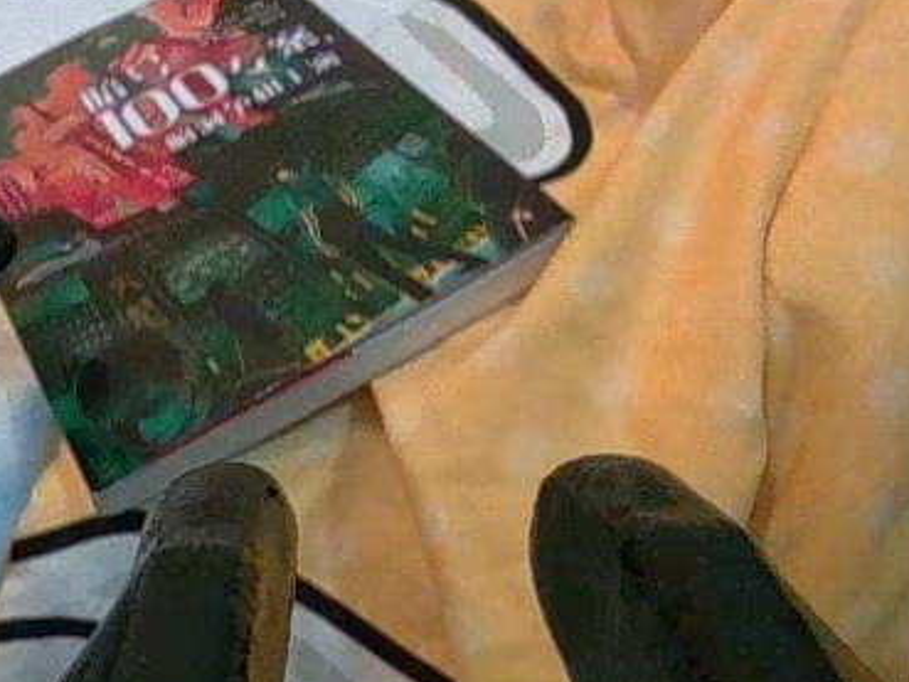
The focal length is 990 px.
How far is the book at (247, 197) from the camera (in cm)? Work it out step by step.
True size: about 14.3 cm
Opposite edges: (11, 319), (436, 101)
Apparent size = sqrt((436 - 11)^2 + (319 - 101)^2) = 478 px
Depth = focal length * true size / apparent size = 990 * 14.3 / 478 = 29.6 cm
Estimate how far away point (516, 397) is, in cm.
24.4
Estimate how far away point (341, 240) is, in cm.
27.5
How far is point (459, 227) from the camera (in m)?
0.27
